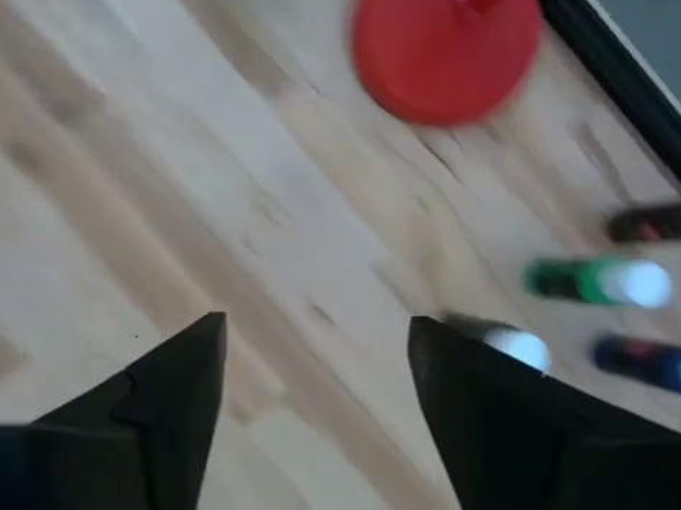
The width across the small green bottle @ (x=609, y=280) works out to 3.0 cm.
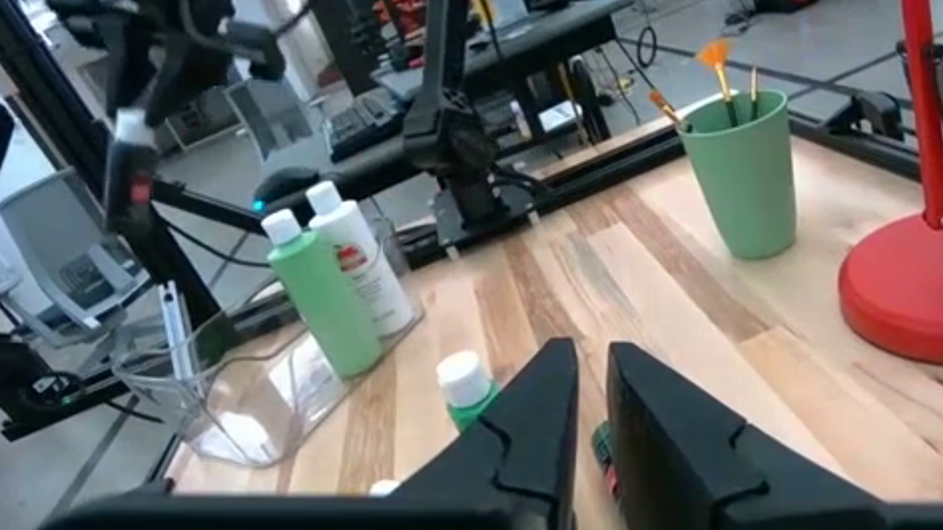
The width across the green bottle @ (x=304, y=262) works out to 5.1 cm.
